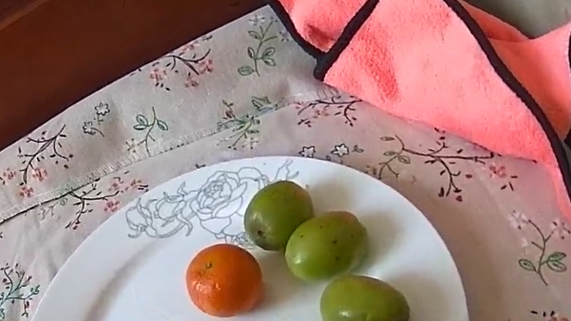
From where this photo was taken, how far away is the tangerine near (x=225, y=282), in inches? 8.3 in
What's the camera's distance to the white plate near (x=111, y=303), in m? 0.253 m
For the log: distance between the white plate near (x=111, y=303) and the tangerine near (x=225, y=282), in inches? 2.9 in
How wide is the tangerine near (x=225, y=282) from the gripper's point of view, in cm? 3.3 cm
